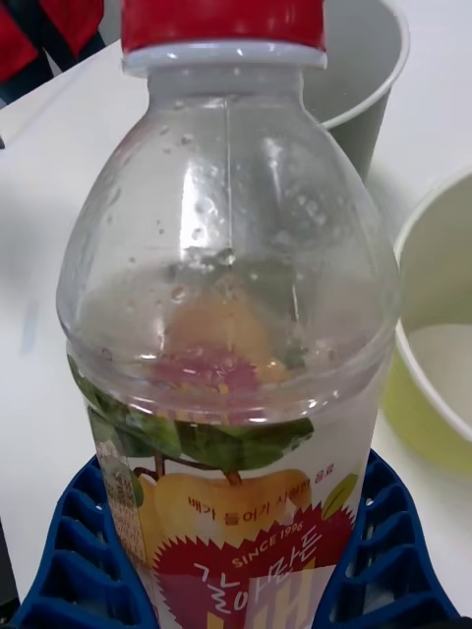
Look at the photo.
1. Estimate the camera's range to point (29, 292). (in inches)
21.6 in.
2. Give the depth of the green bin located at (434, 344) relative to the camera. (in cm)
42.3 cm.
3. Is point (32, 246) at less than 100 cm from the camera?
Yes.
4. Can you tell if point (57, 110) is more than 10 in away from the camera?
Yes.
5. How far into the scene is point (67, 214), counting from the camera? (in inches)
23.9 in.
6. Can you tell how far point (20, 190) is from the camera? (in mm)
643 mm.
